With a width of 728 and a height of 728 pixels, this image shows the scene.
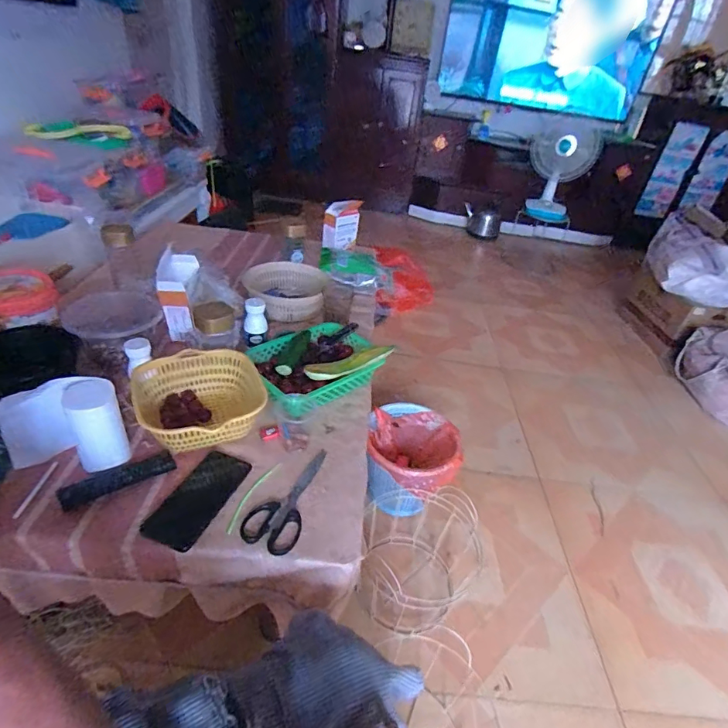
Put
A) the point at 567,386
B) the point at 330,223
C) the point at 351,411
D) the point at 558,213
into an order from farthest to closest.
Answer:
the point at 558,213 > the point at 567,386 > the point at 330,223 > the point at 351,411

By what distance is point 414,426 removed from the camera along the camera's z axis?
1.165 meters

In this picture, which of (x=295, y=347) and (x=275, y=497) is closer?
(x=275, y=497)

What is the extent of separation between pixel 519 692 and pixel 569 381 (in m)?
1.328

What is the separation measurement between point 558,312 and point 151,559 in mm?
2306

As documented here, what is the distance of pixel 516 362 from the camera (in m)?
1.954

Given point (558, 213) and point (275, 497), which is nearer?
point (275, 497)

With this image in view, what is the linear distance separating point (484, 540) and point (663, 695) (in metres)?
0.454

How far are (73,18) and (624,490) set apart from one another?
8.042ft

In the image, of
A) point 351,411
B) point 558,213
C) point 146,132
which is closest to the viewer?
point 351,411

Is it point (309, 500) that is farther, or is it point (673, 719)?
point (673, 719)

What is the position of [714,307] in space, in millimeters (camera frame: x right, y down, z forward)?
(1478, -236, 1852)

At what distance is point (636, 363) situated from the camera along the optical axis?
6.351 ft

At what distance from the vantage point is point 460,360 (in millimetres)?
1901

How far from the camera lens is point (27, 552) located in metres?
0.572

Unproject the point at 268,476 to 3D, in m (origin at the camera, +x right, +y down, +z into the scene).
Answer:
(-0.146, 0.174, 0.666)

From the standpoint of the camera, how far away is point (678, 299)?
1.991 meters

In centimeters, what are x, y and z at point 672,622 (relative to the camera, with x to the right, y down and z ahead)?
(72.2, 60.5, 100.0)

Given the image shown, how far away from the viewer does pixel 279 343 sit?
87.5 centimetres

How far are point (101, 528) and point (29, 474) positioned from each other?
15.0 cm

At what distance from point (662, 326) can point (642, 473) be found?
2.956 ft

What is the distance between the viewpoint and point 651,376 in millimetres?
1840

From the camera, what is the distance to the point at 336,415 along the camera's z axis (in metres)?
0.805
